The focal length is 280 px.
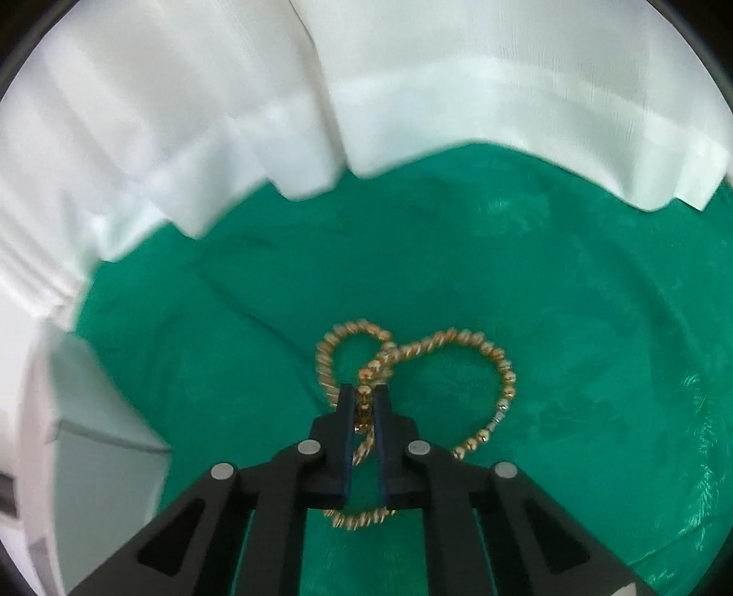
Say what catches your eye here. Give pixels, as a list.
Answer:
- gold bead necklace (464, 336)

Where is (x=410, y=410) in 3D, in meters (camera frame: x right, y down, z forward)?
(0.026, 0.050, 0.143)

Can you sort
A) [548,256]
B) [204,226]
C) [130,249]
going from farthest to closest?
[130,249], [204,226], [548,256]

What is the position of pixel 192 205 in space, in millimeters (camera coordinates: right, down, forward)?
(-211, -138, 286)

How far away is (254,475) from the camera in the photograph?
0.220 feet

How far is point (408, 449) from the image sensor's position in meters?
0.08

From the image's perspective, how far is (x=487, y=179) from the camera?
0.19 metres

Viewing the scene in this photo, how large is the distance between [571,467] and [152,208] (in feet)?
1.83

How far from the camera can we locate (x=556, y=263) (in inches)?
5.65

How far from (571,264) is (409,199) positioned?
5.23 inches

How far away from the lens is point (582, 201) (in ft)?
0.49

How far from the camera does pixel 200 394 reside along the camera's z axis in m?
0.19

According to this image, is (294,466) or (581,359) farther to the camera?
(581,359)

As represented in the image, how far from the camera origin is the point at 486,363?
0.462ft

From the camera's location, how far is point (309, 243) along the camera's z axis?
0.743 ft

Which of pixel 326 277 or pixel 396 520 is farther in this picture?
pixel 326 277

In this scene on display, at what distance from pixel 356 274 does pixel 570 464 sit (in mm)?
181

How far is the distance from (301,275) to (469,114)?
0.704 ft
